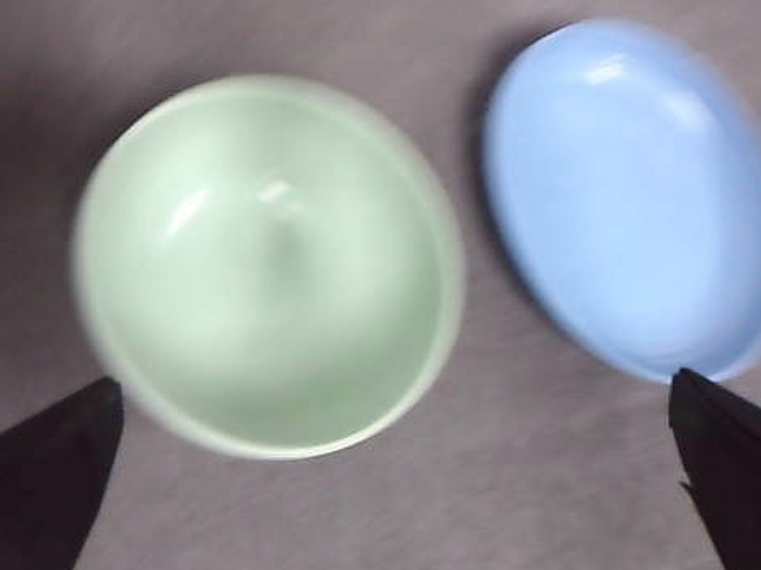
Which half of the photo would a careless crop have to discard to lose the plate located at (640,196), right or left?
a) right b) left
a
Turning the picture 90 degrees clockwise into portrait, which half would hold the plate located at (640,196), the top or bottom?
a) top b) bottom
b
